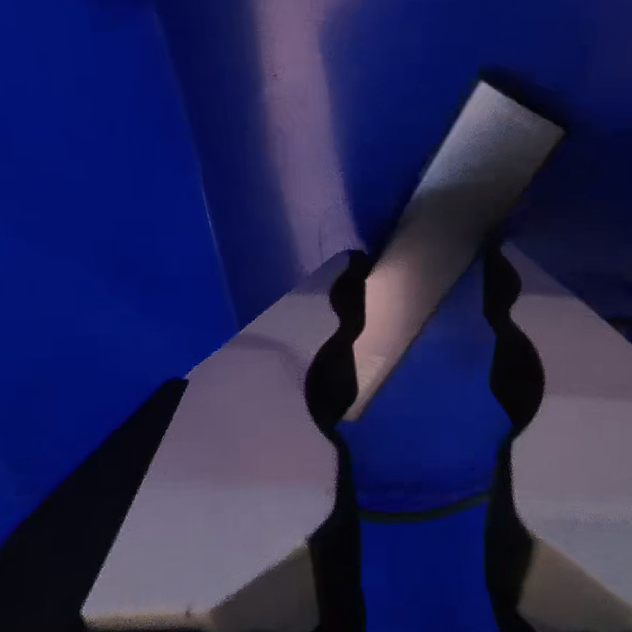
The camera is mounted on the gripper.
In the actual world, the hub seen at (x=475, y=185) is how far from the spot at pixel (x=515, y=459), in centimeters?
roughly 7.2 cm
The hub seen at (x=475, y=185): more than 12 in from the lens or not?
no
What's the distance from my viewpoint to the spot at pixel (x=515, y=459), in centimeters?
roughly 7.6 cm
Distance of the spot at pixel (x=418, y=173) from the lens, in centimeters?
roughly 14.2 cm
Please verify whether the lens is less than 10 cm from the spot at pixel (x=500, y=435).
no
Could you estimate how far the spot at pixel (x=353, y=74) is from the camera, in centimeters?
roughly 13.3 cm
